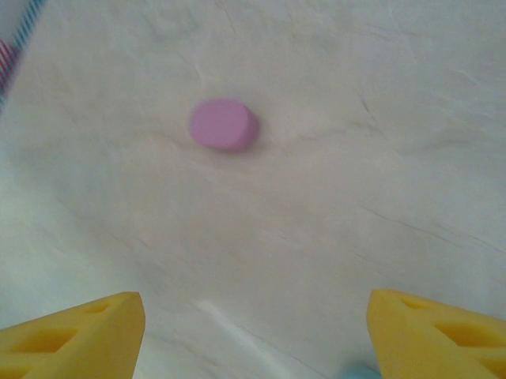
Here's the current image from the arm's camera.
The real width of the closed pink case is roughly 43 mm.
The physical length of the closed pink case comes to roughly 62 mm.
